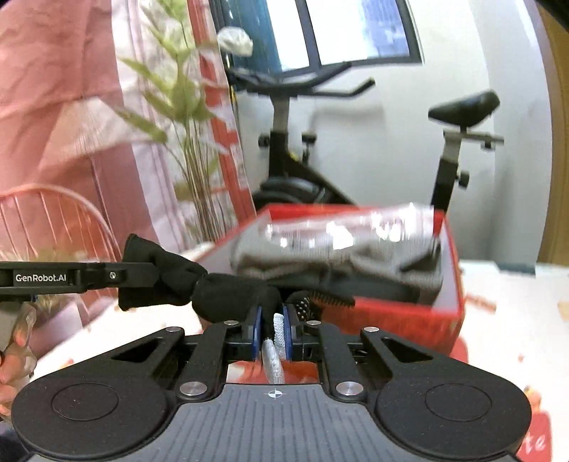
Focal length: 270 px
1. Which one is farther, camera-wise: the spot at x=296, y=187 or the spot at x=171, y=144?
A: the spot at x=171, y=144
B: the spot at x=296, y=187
B
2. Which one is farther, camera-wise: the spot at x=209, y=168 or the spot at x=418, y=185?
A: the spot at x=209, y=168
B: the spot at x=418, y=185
B
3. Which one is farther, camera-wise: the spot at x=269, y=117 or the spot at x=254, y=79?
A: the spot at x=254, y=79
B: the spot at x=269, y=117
B
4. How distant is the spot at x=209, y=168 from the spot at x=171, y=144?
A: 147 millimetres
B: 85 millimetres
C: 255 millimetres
A
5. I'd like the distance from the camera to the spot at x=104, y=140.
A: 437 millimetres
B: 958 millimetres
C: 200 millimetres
A
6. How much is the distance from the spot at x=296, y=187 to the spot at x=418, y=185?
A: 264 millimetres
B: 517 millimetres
B
